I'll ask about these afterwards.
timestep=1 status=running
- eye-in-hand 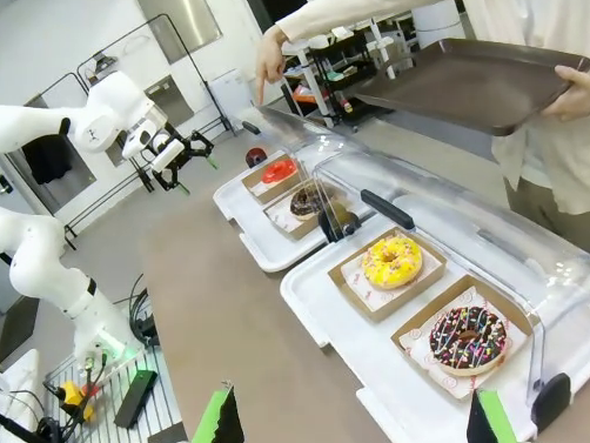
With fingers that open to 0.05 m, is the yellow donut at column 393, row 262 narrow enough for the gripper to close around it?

no

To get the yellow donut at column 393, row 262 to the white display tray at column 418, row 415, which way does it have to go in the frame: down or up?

down

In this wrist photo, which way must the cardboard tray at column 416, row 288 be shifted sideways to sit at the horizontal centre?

left

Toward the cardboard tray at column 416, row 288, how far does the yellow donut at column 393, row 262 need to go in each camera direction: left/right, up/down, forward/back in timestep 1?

right 0.029 m, down 0.038 m and back 0.034 m

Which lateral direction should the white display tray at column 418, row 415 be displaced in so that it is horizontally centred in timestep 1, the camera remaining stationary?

left

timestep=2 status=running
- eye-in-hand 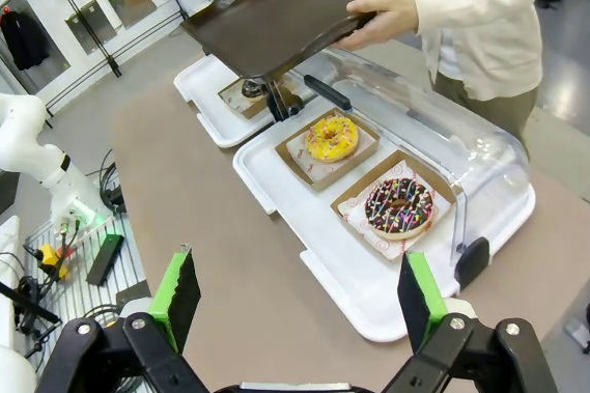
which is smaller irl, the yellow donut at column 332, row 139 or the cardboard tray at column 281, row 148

the yellow donut

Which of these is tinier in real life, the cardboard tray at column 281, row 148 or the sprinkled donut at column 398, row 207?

the sprinkled donut

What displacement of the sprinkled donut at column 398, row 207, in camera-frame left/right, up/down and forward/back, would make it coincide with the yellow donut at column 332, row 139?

left 0.071 m, up 0.097 m and forward 0.146 m

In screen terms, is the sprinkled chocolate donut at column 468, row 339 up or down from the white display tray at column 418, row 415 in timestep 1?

up

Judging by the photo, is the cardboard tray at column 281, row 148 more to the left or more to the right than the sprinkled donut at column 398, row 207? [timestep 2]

left

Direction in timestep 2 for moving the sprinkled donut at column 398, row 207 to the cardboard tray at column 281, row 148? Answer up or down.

up

